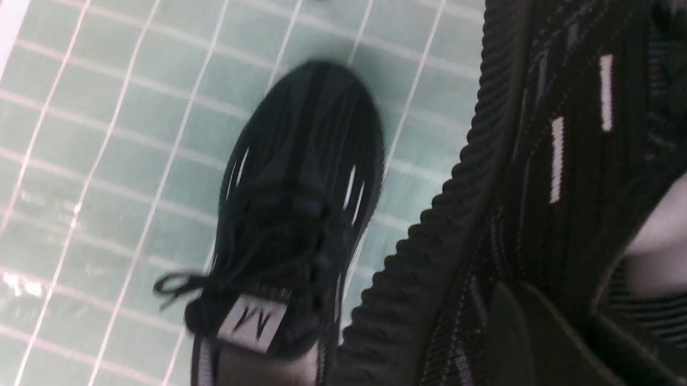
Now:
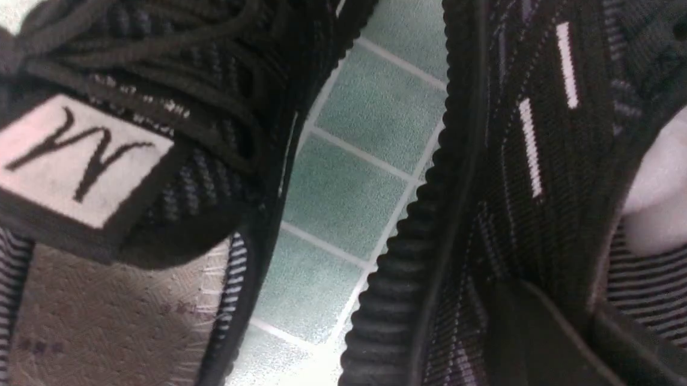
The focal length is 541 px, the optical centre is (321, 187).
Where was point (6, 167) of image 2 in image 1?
[229, 341]
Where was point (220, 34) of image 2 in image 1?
[298, 262]
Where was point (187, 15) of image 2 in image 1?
[284, 256]
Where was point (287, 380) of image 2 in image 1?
out of view
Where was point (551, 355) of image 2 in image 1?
on the gripper
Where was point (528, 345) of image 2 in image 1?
on the gripper
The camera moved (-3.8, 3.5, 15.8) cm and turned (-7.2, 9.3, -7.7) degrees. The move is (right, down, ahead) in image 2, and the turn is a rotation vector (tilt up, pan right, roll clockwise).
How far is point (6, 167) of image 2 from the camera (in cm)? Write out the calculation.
In image 1: (229, 341)
Lens distortion: small
With the camera's turn undone = (229, 341) rotated by (7.2, -9.3, 7.7) degrees = (123, 255)
Disparity in x = 123 − 6 = 117 px
Pixels from centre = 123 − 321 = -198 px
Depth = (focal length × move right − pixels from centre × move ahead) ÷ disparity = (541 × (-3.8) − (-198) × 15.8) ÷ 117 = (-2055.8 − (-3128.4)) ÷ 117 = 1072.6 ÷ 117 = 9.2 cm
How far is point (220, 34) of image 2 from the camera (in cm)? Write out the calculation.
In image 1: (298, 262)
Lens distortion: small
With the camera's turn undone = (298, 262) rotated by (7.2, -9.3, 7.7) degrees = (204, 185)
Disparity in y = 185 − 34 = 151 px
Pixels from centre = 185 − 187 = -2 px
Depth = (focal length × move down − pixels from centre × move ahead) ÷ disparity = (541 × 3.5 − (-2) × 15.8) ÷ 151 = (1893.5 − (-31.6)) ÷ 151 = 1925.1 ÷ 151 = 12.7 cm
